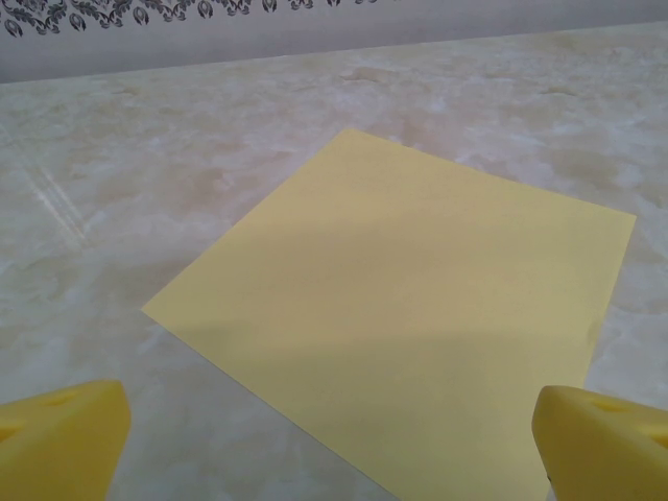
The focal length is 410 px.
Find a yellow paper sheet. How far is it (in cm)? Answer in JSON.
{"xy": [402, 294], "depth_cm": 20.5}
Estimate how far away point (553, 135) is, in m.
0.287
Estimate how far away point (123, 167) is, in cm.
29.3
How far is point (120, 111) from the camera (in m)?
0.349
